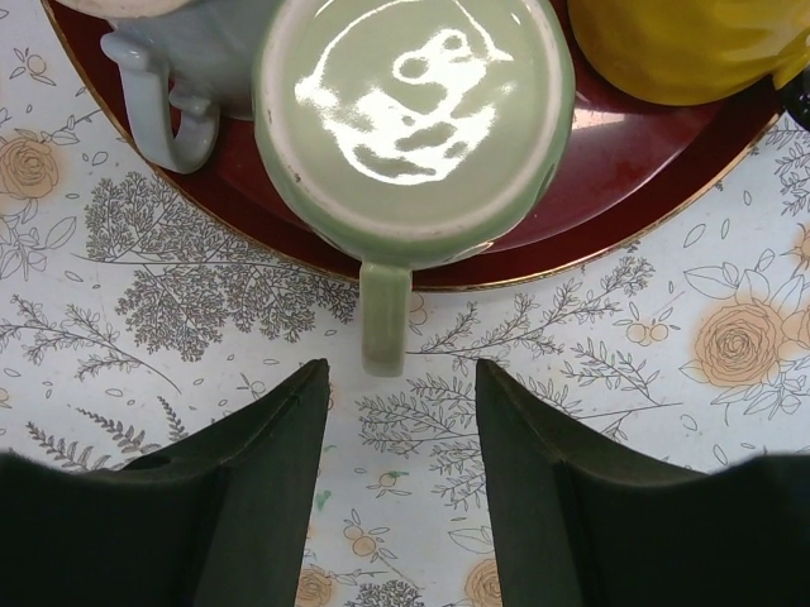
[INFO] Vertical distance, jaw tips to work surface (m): 0.084
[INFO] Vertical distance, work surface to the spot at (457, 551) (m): 0.000
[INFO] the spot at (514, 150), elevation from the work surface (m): 0.101
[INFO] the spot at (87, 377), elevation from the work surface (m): 0.000
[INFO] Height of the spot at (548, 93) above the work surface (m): 0.099
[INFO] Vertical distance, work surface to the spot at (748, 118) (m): 0.022
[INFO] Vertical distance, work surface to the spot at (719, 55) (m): 0.060
